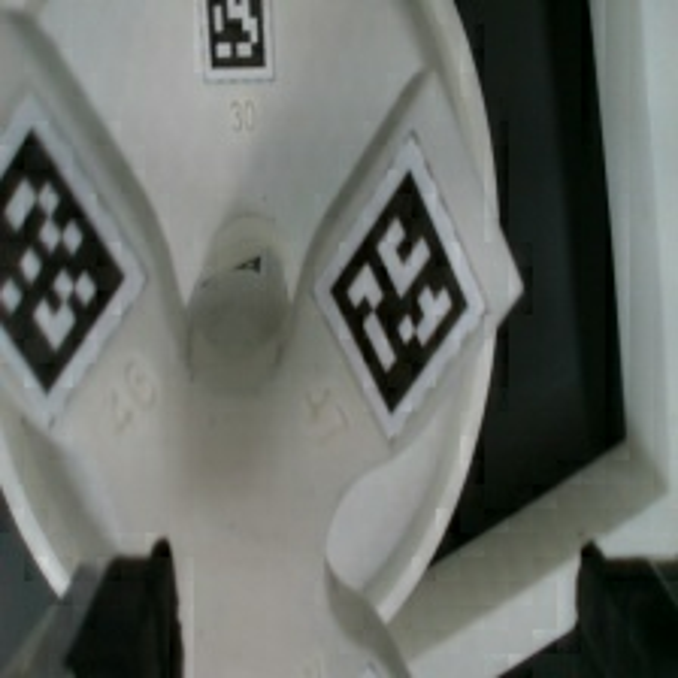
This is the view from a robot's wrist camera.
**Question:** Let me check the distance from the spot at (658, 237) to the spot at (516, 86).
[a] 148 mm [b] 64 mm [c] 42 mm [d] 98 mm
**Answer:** b

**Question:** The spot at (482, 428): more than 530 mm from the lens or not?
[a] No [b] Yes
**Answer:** a

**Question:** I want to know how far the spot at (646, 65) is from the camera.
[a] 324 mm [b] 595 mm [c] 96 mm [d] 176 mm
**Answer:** d

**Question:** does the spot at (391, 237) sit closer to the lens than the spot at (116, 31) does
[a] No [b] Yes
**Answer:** b

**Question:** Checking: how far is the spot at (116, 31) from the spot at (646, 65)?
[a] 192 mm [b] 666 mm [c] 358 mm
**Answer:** a

